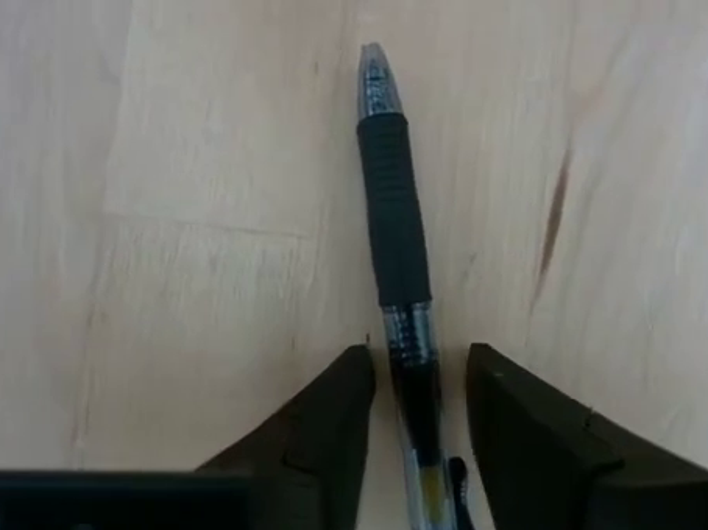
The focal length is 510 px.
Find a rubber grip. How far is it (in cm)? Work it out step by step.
Pixel: (396, 240)
Edge pixels: (383, 114), (404, 304)
Apparent span = sqrt((404 - 383)^2 + (304 - 114)^2) = 191 px
Actual span ≈ 3.1 cm
Distance from the camera = focal length * actual span / apparent span = 510 * 3.1 / 191 = 8.3 cm
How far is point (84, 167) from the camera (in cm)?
8.7
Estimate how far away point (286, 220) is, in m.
0.086
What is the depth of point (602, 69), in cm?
8.7
